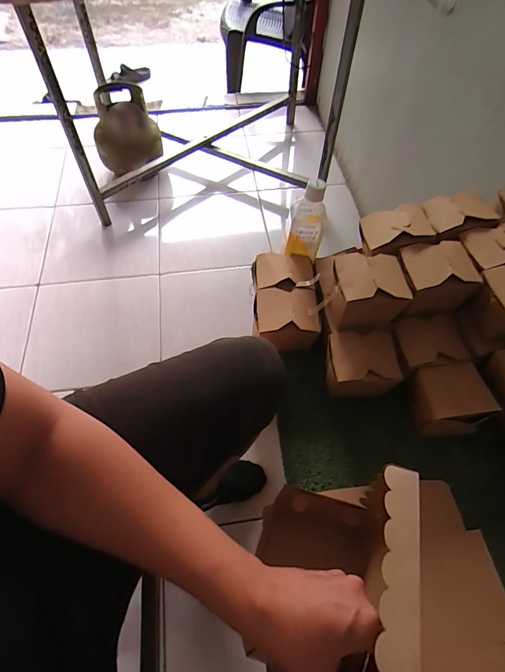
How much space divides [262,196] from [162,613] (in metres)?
1.482

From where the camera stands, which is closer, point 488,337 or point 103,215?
point 488,337

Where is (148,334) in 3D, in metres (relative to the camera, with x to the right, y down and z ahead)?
(-0.343, -0.005, 1.256)

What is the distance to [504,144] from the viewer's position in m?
1.207

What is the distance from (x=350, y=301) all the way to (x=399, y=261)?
4.84 inches

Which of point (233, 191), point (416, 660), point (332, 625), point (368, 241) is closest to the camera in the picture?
point (416, 660)

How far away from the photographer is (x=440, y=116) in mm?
1258

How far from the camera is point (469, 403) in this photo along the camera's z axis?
541 mm

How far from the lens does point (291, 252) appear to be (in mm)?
673

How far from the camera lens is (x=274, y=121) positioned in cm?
184.0

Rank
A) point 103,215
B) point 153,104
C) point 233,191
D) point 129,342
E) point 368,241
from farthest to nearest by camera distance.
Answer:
1. point 153,104
2. point 233,191
3. point 103,215
4. point 129,342
5. point 368,241

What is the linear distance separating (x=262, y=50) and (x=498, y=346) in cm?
216.9

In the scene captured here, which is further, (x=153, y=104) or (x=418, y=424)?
(x=153, y=104)

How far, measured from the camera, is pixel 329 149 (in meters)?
1.312

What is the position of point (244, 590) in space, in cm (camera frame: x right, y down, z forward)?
(-0.6, 21.0, 31.4)

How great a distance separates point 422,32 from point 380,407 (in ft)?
3.465

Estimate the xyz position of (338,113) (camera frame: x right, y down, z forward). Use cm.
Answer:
(26.7, -69.6, 119.1)

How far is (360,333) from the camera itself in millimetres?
578

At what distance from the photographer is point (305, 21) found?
5.170 ft

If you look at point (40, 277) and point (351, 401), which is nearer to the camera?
point (351, 401)

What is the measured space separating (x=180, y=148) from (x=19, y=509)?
1643 millimetres

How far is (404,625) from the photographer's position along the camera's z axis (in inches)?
11.22

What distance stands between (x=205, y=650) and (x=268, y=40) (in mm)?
2446
